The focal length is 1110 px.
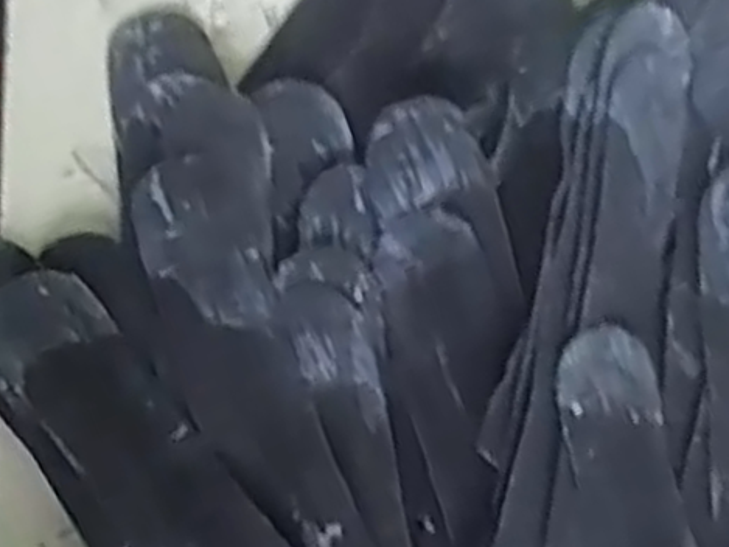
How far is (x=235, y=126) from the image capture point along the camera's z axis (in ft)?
1.188

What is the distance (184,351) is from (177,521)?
5.4 centimetres

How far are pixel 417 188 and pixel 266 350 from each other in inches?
2.71

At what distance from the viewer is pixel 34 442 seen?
32.9cm

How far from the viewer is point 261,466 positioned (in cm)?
32.6

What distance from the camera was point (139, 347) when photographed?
0.344 metres

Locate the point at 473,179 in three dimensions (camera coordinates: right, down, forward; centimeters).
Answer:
(3.4, -2.9, 34.8)

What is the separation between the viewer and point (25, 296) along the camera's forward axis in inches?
13.69

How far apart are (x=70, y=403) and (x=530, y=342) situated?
138mm

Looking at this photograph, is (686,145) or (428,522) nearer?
(428,522)

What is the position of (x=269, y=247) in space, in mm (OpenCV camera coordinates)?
(-29, -7, 349)

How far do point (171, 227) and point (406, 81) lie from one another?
9.2 cm

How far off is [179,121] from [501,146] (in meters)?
0.104

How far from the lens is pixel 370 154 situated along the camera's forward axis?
0.357 meters

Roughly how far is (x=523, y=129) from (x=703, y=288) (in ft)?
0.251

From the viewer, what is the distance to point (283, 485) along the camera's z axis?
324 millimetres

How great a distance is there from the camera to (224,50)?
1.262 feet

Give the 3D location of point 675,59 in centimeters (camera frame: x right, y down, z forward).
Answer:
(9.9, -6.7, 36.0)

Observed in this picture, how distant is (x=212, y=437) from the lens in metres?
0.331

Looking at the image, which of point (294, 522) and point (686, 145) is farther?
point (686, 145)
